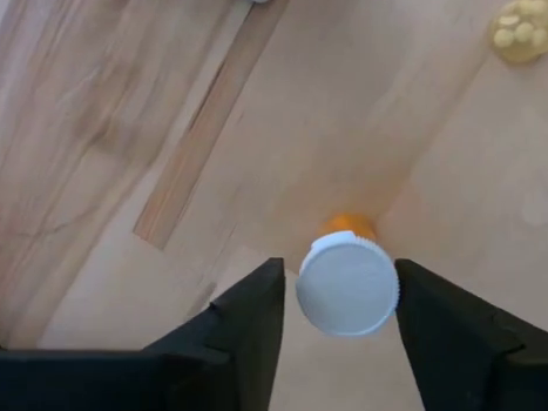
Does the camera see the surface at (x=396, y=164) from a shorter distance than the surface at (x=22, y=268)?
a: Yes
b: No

a

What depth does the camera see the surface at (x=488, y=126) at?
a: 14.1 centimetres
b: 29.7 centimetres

a

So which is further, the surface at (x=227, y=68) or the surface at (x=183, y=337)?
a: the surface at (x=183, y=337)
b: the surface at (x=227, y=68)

b

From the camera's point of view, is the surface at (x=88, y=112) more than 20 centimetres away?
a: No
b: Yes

a

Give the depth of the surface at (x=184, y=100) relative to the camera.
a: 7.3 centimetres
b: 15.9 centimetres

b

